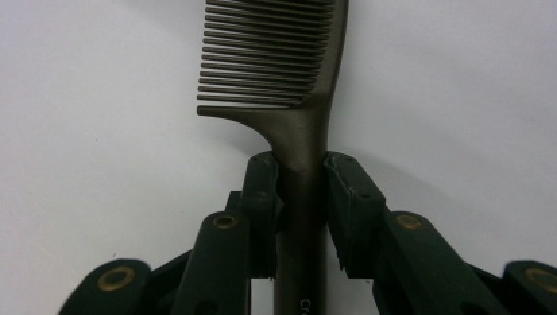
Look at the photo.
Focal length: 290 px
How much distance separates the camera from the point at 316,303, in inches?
3.7 inches

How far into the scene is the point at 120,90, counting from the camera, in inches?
5.1 inches

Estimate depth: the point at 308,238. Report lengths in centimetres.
9.4 centimetres

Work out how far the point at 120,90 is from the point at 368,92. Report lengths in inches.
4.2 inches

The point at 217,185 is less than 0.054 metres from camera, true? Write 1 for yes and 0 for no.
0

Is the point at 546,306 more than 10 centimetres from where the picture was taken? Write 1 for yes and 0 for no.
0

